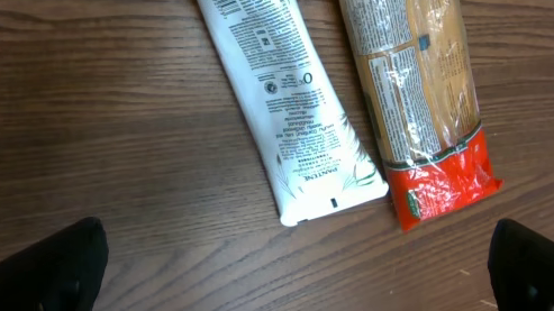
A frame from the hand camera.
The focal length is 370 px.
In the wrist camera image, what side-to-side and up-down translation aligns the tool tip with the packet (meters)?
Right 0.077 m, up 0.010 m.
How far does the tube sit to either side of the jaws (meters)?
Left 0.010 m.
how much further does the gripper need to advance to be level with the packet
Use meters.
0.154 m.
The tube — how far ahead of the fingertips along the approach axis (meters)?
0.122 m.
